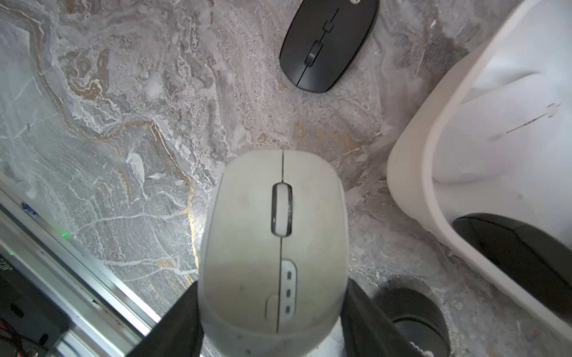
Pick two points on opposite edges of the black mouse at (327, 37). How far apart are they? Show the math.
Real size: about 6.0 cm
Edges: (293, 20), (357, 53)
Apparent size = sqrt((357 - 293)^2 + (53 - 20)^2) = 72 px
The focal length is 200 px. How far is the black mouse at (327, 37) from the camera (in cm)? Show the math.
Depth = focal length * real size / apparent size = 200 * 6.0 / 72 = 16.7 cm
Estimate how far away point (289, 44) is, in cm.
17.0
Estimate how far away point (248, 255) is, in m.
0.07
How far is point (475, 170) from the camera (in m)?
0.18
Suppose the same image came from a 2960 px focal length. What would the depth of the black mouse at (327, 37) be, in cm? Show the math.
Depth = focal length * real size / apparent size = 2960 * 6.0 / 72 = 246.7 cm
